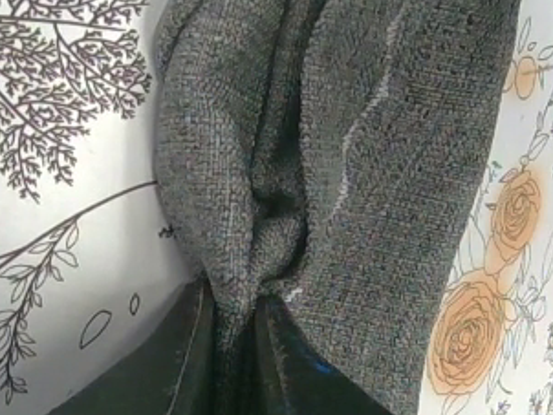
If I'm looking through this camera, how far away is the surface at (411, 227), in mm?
about 154 millimetres
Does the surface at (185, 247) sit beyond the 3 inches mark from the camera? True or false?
true
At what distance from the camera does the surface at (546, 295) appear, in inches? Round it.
about 10 inches
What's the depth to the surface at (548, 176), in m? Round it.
about 0.24 metres
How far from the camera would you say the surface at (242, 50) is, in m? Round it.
about 0.13 metres
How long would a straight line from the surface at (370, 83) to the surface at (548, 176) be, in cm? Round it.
about 12 centimetres
